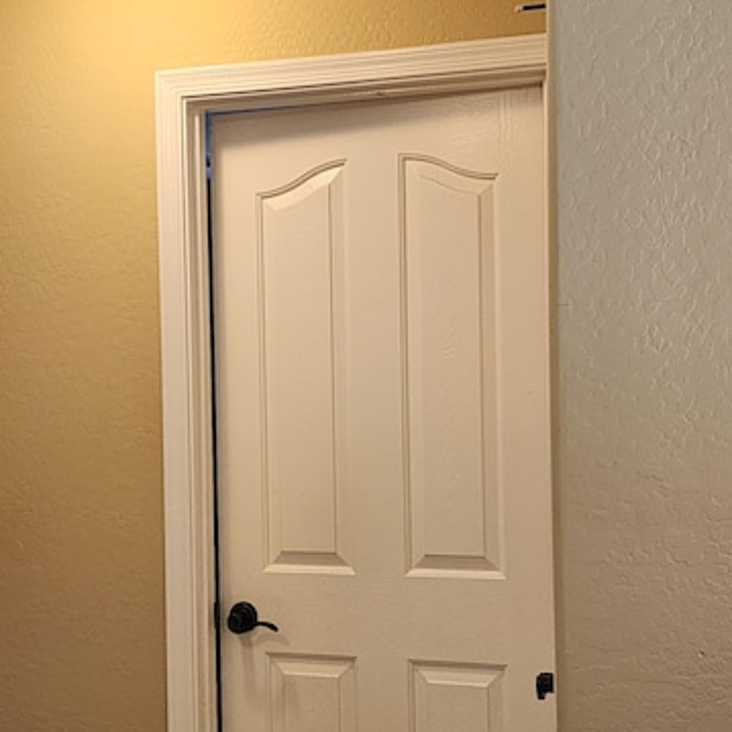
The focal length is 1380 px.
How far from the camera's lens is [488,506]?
2.89 metres

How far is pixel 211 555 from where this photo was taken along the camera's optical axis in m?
2.98

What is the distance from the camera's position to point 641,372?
183 centimetres

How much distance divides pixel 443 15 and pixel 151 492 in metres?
1.16

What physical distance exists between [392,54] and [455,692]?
4.33ft

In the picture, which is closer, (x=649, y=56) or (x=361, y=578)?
(x=649, y=56)

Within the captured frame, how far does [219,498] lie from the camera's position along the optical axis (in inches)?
119

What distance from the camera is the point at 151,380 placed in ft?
9.74

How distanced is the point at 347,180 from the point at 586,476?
1.31 meters

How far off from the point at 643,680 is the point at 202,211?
157 cm

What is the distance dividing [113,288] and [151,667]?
83 centimetres

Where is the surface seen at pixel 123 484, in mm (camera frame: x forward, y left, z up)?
(2979, 528, -257)

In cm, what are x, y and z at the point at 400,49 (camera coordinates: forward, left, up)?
(286, -7, 64)

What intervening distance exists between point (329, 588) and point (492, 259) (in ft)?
2.54

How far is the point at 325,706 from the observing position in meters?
2.95

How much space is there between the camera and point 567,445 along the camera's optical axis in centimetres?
184

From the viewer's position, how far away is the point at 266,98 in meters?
2.95

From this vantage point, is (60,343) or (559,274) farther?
(60,343)

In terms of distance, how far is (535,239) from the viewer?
9.44ft

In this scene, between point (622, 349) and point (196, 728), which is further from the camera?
point (196, 728)

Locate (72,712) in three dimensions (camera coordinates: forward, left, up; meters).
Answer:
(2.99, 0.65, -0.77)
